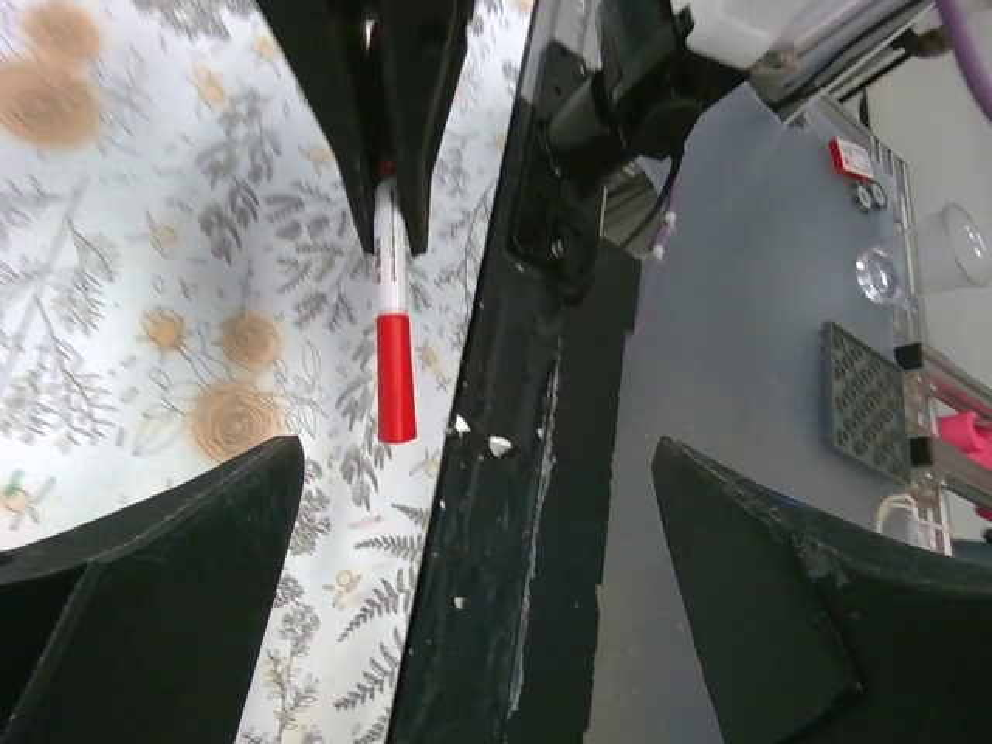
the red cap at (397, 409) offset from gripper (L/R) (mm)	26 to the left
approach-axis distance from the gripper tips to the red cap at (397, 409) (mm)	34
